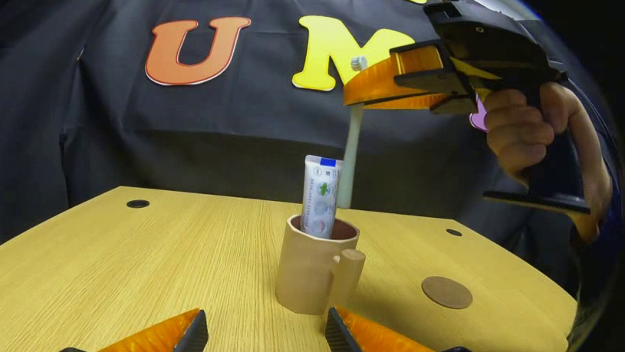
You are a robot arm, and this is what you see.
Please give distance of the spot at pixel [261, 77] from the cup at pixel [313, 267]. In centimetres, please.
Answer:
54.6
Let me know the depth of the cup at pixel [313, 267]. In centimetres, please.
Answer:
20.0
Check which of the spot at pixel [408, 221] and the spot at pixel [75, 306] is farther from the camera.
Answer:
spot at pixel [408, 221]
What distance is there between the spot at pixel [426, 189] and the spot at pixel [259, 227] in centimetres?
Answer:
52.3
Next: the spot at pixel [259, 227] or the spot at pixel [281, 284], which is closer to the camera?
Answer:
spot at pixel [281, 284]
How far back from the lens is the spot at pixel [261, 77] in centimetres?
Answer:
57.2
Which is nearer to the camera, would you say: the spot at pixel [426, 189] or the spot at pixel [233, 295]?
Answer:
spot at pixel [233, 295]
